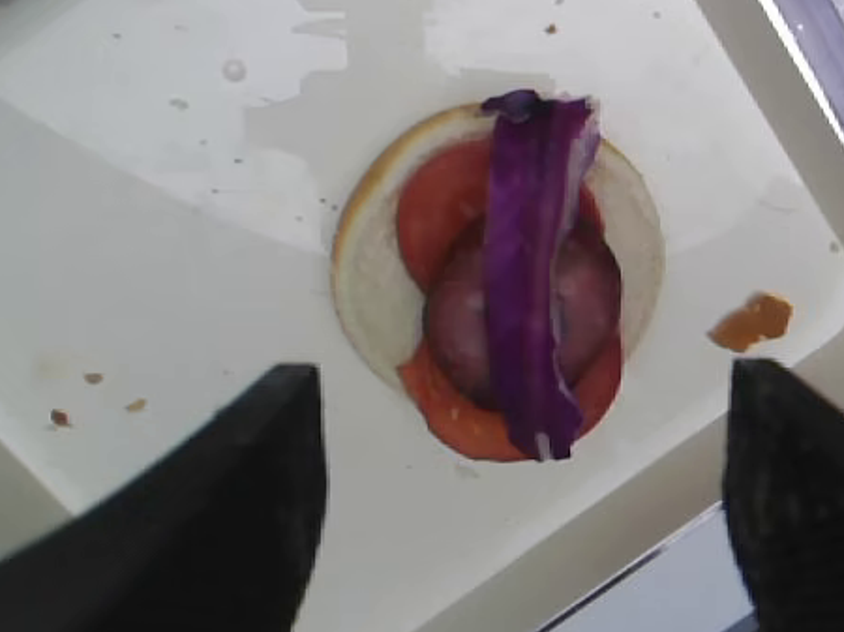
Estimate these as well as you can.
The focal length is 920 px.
Input: By how much should the gripper move forward to bring its tips level with the tomato slice located at <441, 201>? Measure in mm. No need to be exact.
Output: 121
Input: The meat patty located at <587, 285>: how far in front of the fingers, along the direction the hand points? Measure in mm. No need to be exact.
Output: 105
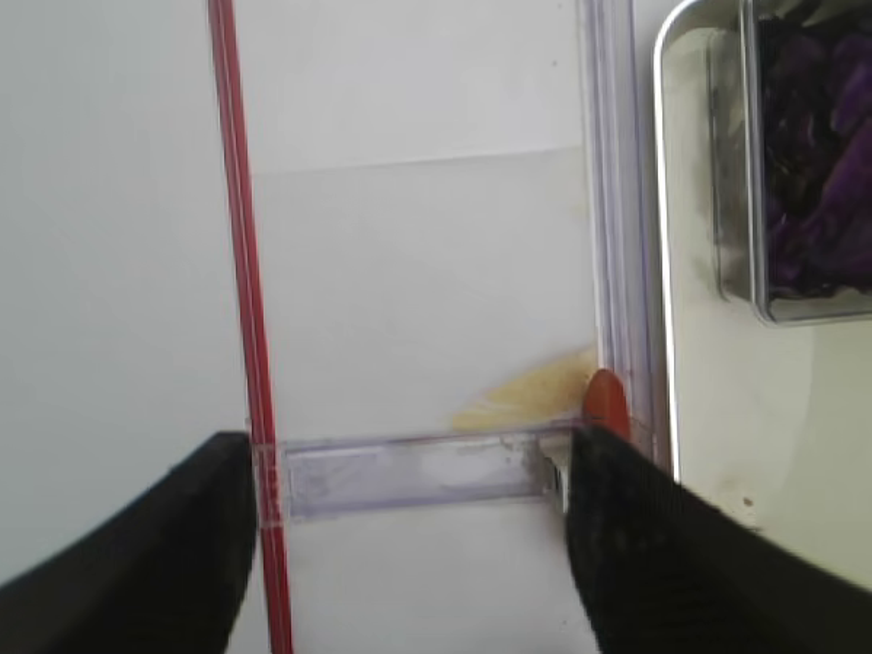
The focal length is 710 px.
Input: By how much should the gripper move forward to bring its tips level with the cabbage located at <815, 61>? Measure in mm. No need to be exact.
Output: 204
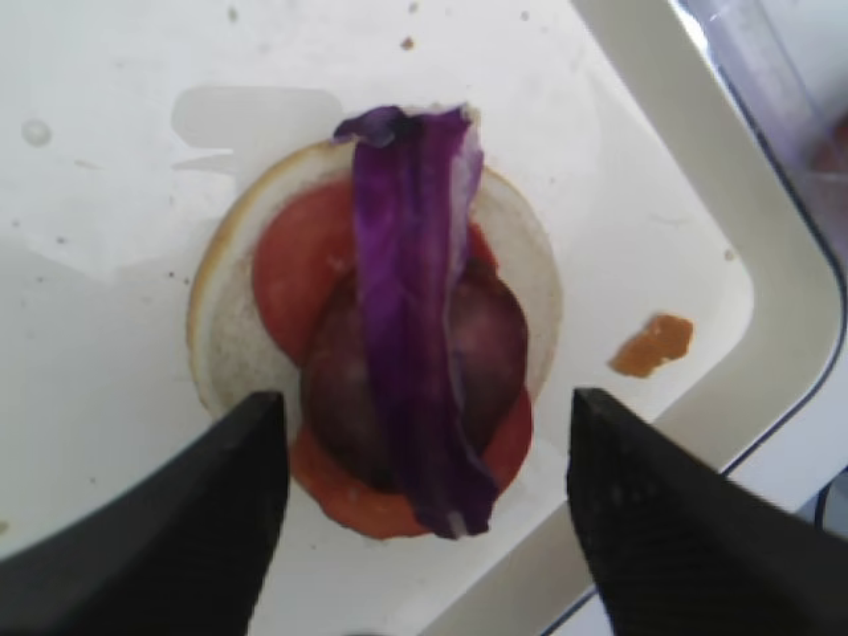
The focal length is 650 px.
Input: By how much should the gripper move forward to bring its tips level with the tomato slice located at <378, 516>? Measure in mm. No need to be exact.
Output: 30
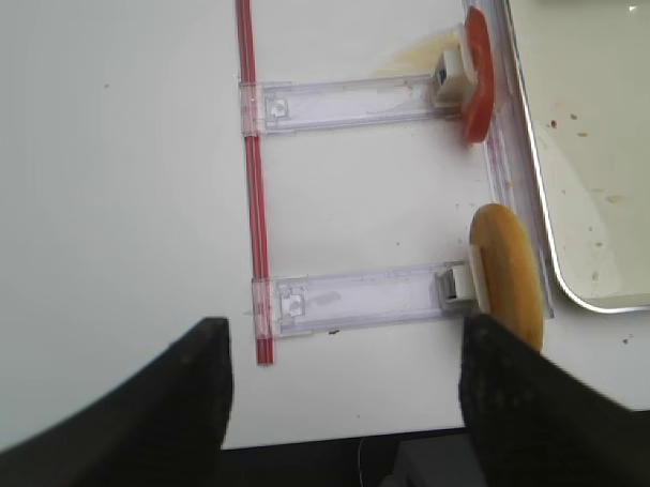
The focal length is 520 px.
Input: By how much should the gripper move forward to bring its tips level with the tomato slice? Measure in mm. No need to be exact.
Output: 216
